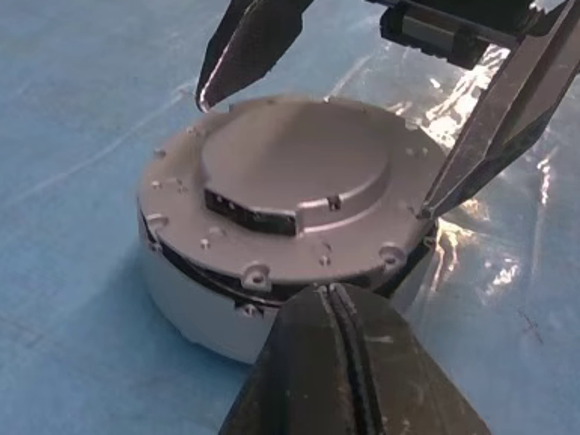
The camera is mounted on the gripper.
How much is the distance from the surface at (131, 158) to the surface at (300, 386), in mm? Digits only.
199
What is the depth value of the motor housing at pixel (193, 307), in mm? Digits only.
159
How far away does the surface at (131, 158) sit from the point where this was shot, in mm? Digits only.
250
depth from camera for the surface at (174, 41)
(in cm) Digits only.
33.9
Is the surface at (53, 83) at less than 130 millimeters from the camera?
no
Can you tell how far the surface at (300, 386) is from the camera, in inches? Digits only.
2.7
